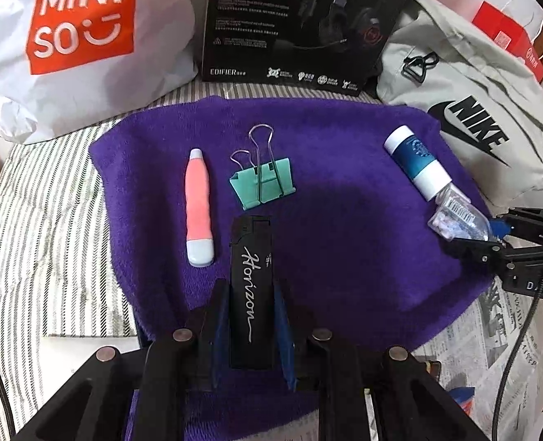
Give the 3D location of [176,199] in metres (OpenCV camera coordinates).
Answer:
(-0.064, -0.014, 0.162)

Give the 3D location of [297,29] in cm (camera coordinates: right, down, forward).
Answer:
(3.2, -19.6, 20.4)

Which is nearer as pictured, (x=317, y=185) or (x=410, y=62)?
(x=317, y=185)

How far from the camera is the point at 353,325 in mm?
148

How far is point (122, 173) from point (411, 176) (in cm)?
24.6

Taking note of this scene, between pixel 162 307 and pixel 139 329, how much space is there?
17 millimetres

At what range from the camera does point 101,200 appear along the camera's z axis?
0.513 ft

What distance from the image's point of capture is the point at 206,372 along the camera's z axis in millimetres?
63

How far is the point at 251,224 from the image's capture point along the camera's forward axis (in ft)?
0.419

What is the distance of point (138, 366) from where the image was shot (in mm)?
64

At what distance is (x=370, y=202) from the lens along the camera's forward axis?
0.665 ft

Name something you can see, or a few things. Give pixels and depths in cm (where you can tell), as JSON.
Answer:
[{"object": "purple towel", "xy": [337, 232], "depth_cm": 18.0}, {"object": "black headset box", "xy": [308, 6]}, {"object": "black lighter", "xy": [251, 286], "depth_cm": 11.3}, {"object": "green binder clip", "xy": [263, 183], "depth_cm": 17.0}, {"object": "striped bed", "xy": [45, 199], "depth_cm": 14.3}, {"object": "pink pen", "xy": [198, 206], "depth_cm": 15.3}]

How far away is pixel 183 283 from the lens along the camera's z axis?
13.8cm

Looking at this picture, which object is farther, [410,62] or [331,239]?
[410,62]

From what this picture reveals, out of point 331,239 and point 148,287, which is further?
point 331,239

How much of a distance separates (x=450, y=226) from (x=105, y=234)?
0.930 ft

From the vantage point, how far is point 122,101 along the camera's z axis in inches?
6.91

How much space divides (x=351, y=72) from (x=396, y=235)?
20.8 cm
